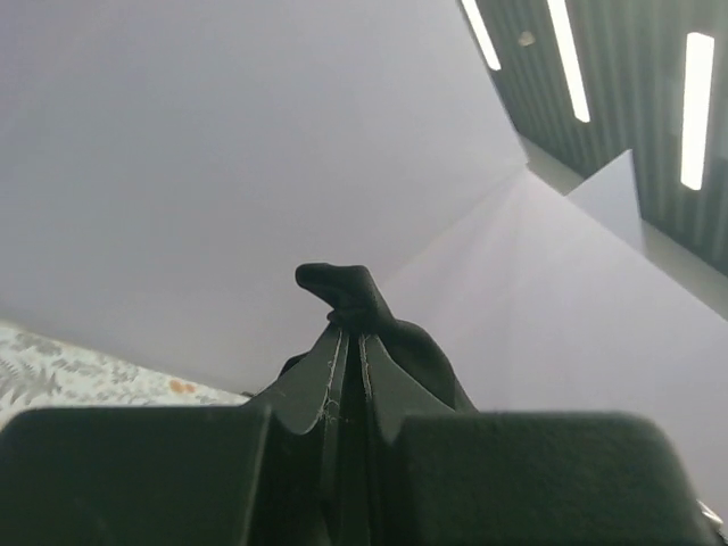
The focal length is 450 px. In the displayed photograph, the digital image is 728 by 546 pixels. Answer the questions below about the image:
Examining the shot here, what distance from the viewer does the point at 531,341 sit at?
959 millimetres

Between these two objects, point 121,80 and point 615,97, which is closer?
point 121,80

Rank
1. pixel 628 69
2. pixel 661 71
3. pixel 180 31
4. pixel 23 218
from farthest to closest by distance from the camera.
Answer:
1. pixel 628 69
2. pixel 661 71
3. pixel 23 218
4. pixel 180 31

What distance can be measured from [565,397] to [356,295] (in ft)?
2.92

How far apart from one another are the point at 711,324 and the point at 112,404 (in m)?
1.14

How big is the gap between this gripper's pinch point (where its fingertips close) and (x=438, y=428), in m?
0.11

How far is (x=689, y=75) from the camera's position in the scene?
281.6cm

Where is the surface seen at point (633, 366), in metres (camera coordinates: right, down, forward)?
(0.539, 0.174, 0.855)

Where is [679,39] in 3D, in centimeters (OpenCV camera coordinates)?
(200.6, -147.0, 272.5)

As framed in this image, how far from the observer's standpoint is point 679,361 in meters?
0.82

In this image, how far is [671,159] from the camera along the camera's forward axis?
3.37 m

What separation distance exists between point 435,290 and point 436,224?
16.8cm

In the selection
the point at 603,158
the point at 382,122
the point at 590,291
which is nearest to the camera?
the point at 382,122

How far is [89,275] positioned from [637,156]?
4.10 meters

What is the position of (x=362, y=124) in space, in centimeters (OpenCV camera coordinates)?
(1.4, -29.5, 86.2)

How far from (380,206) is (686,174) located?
3427mm

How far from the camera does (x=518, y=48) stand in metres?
3.94

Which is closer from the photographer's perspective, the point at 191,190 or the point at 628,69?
the point at 191,190

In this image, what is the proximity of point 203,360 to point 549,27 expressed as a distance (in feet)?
12.34

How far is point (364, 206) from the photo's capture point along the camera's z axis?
998mm

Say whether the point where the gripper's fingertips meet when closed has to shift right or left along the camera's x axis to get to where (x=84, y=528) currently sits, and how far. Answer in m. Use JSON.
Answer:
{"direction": "left", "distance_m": 0.016}

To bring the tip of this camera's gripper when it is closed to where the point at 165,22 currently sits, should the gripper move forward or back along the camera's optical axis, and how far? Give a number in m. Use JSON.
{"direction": "forward", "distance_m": 0.476}

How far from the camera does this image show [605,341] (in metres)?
0.89

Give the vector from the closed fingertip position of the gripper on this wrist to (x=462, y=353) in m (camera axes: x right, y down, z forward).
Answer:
(0.247, 0.156, 0.870)

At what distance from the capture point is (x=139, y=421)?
3.4 cm

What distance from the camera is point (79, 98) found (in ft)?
2.10

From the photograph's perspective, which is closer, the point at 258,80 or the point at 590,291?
the point at 258,80
